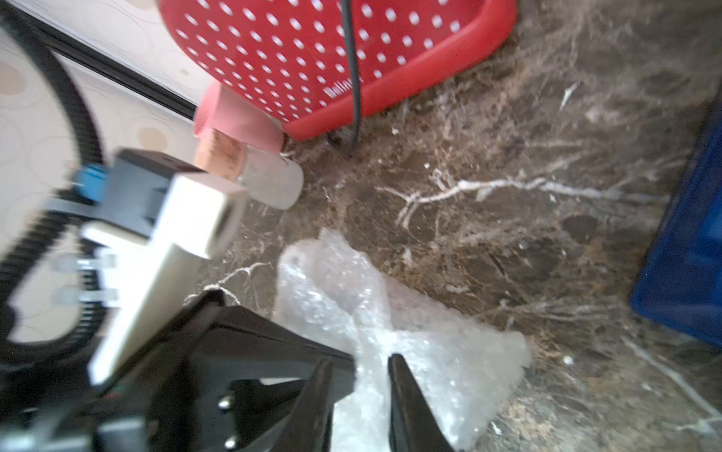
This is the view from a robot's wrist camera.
camera range to the point at (556,401) (centimetres): 13.7
more distant of the point at (465,53) / the point at (192,241): point at (465,53)
distance from camera to the point at (451,242) (centimetres): 19.4
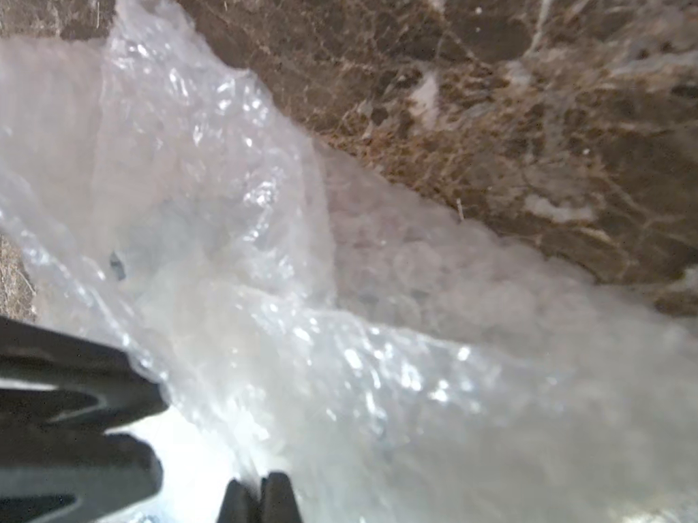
camera range to the point at (525,159) (centimetres): 13.5
more distant of the point at (596,272) / the point at (207,1): point at (207,1)
distance from camera to the point at (608,20) (centimetres): 12.2
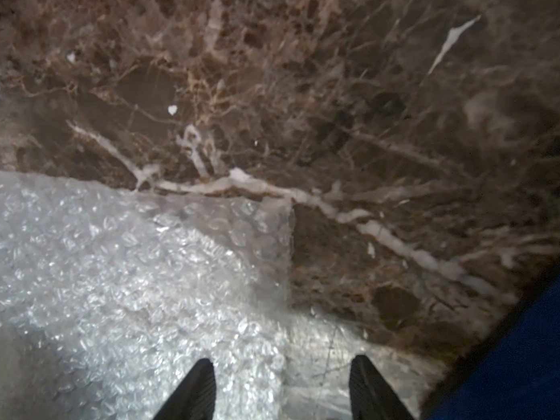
camera range to the point at (91,111) (centimetres): 12.3
more distant of the point at (73,157) / the point at (542,76): point at (73,157)
distance from camera to the point at (162,231) (centimetres): 12.3
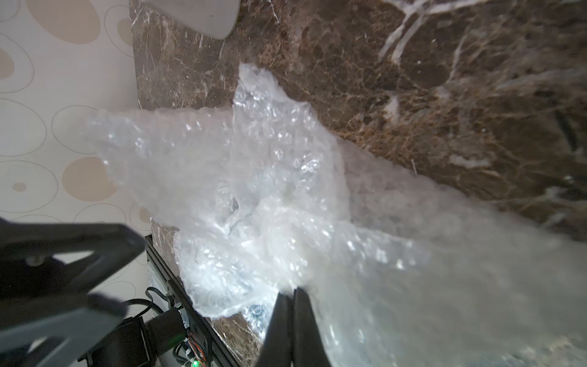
camera range to the point at (169,264) (centimetres): 48.9
more distant of the point at (421,82) / the point at (71,160): point at (71,160)
distance from camera to the point at (193,52) (centimetres): 27.8
